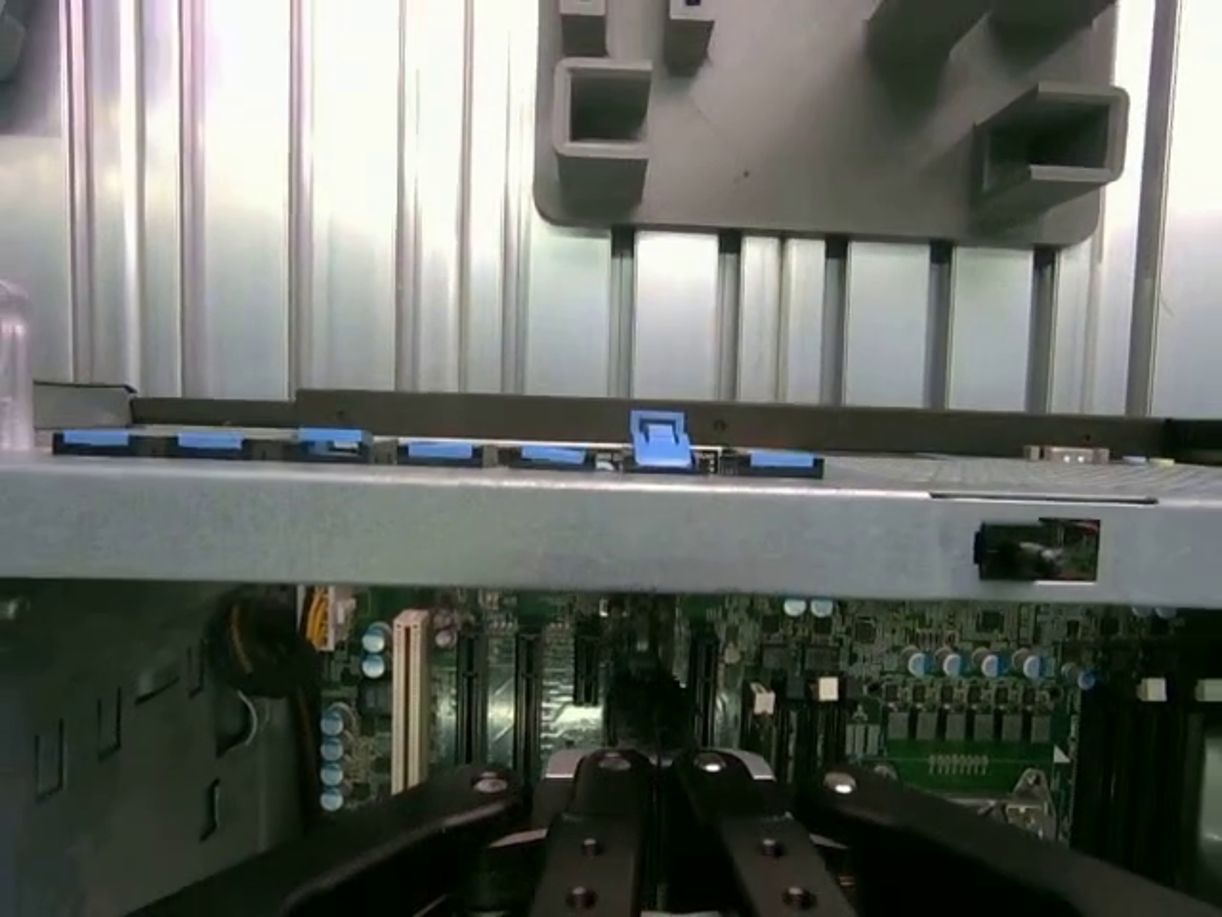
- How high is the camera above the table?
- The camera is at 282 mm.
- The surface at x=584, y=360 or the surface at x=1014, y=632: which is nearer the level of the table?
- The surface at x=584, y=360 is lower.
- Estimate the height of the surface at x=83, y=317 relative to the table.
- It's 0 mm up.
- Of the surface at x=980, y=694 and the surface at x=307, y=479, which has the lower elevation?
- The surface at x=980, y=694 is lower.
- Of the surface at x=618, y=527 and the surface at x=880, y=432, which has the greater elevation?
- It's the surface at x=618, y=527.
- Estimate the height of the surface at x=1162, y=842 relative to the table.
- It's 22 mm up.
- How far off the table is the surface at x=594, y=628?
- It's 19 mm up.
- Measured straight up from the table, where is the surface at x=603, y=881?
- Its height is 206 mm.
